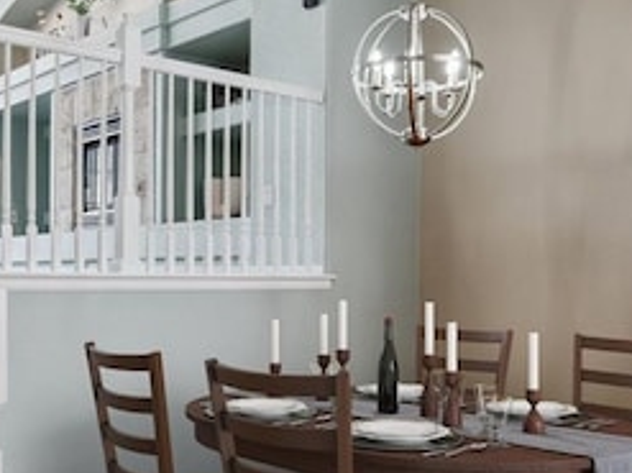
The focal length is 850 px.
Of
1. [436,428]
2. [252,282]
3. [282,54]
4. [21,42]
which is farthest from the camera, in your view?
[282,54]

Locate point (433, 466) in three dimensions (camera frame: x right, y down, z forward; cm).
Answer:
(29, 57, 211)

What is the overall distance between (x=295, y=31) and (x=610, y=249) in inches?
77.5

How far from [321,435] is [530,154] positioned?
2958 mm

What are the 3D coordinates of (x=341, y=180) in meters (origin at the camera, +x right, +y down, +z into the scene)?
(0.13, -0.29, 4.57)

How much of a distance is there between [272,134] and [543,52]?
145cm

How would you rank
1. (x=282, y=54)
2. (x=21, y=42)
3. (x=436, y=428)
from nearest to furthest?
1. (x=436, y=428)
2. (x=21, y=42)
3. (x=282, y=54)

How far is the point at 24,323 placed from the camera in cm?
329

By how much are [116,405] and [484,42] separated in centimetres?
313

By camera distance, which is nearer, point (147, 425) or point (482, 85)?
point (147, 425)

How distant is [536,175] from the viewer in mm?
4516

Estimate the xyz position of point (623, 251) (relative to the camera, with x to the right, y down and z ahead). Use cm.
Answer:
(145, 8, 416)

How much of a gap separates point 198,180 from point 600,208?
98.9 inches

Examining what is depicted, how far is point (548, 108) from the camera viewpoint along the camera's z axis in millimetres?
4491

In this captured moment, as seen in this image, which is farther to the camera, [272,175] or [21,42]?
[272,175]

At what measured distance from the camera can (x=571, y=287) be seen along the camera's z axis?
4.34m

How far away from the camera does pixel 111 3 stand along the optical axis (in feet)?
22.7

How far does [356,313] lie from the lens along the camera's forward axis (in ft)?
15.1

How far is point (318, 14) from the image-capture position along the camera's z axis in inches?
179

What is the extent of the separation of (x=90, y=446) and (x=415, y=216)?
2.33 metres

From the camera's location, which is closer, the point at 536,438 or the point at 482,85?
the point at 536,438

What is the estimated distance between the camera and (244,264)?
4.06m

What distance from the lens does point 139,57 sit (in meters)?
3.68
